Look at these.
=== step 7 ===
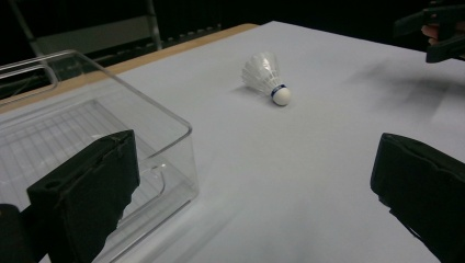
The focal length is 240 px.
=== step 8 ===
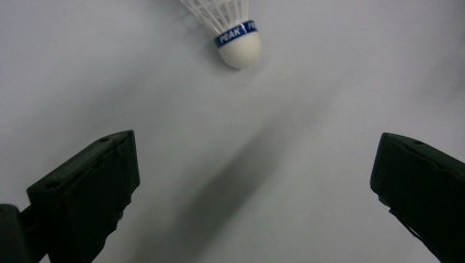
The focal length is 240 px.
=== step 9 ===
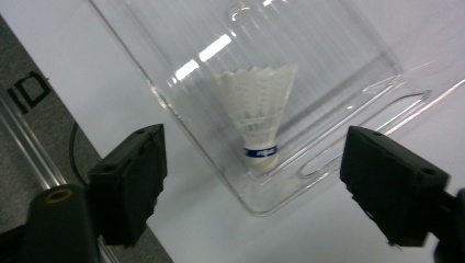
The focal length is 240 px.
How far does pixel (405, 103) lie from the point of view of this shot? 192 millimetres
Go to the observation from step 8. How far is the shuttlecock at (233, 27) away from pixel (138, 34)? 62 millimetres
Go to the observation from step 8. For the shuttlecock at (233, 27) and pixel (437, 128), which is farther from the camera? pixel (437, 128)
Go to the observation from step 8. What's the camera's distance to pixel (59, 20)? 142 millimetres
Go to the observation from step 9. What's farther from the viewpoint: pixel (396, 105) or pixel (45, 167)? pixel (45, 167)
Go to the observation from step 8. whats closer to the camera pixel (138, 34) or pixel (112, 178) pixel (112, 178)
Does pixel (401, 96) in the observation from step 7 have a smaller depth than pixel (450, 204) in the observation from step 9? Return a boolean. false
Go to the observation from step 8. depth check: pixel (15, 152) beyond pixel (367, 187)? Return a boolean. false
